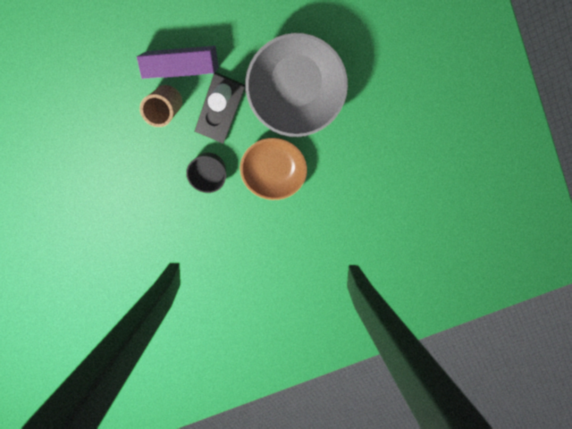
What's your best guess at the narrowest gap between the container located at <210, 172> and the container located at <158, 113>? 2.1 inches
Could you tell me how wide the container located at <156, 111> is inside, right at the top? 1.2 inches
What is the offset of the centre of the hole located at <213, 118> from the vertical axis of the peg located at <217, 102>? 1.4 inches
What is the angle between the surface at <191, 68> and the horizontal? 0°
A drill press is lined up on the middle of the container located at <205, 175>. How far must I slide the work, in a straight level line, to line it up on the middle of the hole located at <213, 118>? 2.7 inches
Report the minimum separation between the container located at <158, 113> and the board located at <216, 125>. 0.9 inches
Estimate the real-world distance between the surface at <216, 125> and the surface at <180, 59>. 3.5 inches
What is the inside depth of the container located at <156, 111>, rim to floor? 1.6 inches
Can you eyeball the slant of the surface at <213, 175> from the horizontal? 0°
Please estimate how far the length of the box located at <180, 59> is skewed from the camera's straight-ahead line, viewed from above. 82°
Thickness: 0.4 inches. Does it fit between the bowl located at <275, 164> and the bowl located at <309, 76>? yes
